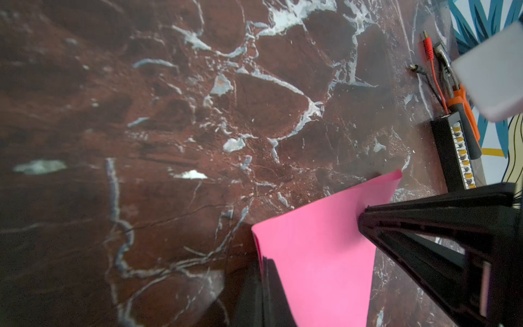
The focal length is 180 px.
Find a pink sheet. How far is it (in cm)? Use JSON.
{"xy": [316, 247], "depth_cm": 12.4}
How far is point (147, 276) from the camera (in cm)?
7.5
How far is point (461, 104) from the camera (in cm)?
31.8
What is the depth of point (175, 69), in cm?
9.1
